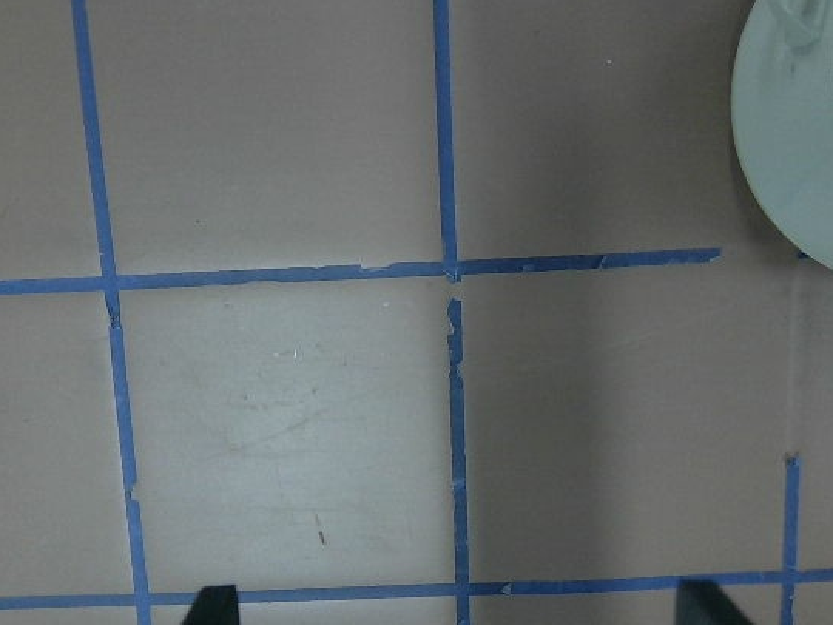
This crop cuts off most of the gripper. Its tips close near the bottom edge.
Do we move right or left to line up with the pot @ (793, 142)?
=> Right, judging by the image.
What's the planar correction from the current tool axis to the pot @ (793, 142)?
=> The gripper should go 0.209 m right and 0.144 m up.
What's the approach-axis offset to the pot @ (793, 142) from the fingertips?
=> Around 0.252 m forward.
